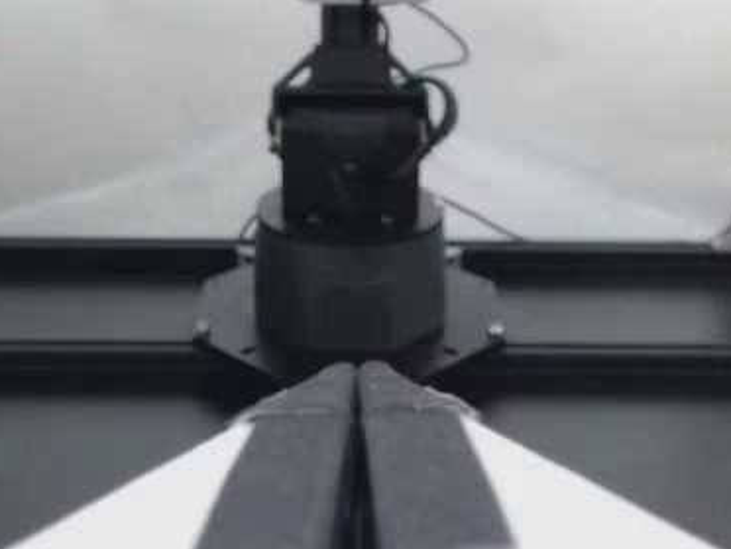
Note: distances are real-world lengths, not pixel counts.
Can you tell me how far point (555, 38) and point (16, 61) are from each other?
427mm

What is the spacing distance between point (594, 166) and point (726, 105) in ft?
0.380

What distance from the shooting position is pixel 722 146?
41.00 inches

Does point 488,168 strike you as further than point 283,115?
Yes

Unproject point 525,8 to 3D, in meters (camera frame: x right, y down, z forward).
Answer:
(0.126, -0.209, 1.000)

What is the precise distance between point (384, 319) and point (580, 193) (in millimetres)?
373

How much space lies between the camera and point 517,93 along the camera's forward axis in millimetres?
1025

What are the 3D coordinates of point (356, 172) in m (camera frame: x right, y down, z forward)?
(-0.005, -0.056, 0.694)

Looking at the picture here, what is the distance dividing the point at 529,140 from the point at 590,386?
1.004 feet

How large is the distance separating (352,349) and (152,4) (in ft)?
1.260

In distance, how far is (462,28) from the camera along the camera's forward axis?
39.60 inches

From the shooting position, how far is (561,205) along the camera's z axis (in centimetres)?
106.0

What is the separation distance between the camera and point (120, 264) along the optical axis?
0.950m

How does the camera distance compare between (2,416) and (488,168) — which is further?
(488,168)

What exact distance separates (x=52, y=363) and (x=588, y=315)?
366 mm

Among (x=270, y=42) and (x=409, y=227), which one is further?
(x=270, y=42)

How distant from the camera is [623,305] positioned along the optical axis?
0.893 meters

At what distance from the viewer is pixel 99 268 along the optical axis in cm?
95.1

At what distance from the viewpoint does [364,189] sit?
70.8 cm

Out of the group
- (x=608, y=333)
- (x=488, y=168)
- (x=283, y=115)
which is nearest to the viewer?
(x=283, y=115)

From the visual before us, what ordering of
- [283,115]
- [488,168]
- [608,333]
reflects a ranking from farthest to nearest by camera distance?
[488,168] > [608,333] > [283,115]

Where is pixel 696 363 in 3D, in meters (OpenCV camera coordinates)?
(0.210, 0.056, 0.792)

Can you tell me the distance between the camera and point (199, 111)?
1.018 m
